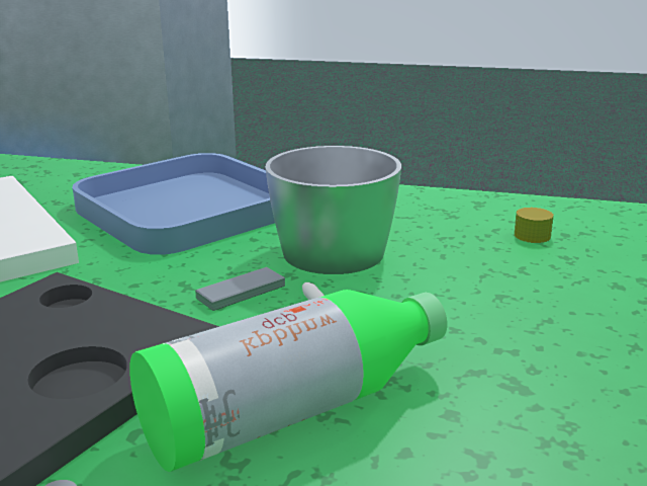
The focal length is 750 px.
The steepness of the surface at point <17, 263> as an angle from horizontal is 90°.
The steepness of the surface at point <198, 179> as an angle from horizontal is 0°.
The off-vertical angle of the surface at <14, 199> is 90°.
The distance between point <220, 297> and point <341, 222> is 0.104 m.
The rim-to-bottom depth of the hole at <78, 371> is 0.011 m.
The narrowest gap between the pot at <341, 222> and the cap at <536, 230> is 0.113 m.
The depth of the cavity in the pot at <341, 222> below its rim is 0.073 m.
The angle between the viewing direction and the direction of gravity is 67°.
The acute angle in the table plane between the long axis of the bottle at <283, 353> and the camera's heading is 58°.
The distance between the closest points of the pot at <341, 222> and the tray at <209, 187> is 0.038 m.
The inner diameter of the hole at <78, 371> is 0.055 m.
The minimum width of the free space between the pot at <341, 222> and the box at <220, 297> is 0.024 m.
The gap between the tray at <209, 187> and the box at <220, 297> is 0.083 m.
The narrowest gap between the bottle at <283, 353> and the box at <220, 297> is 0.102 m.
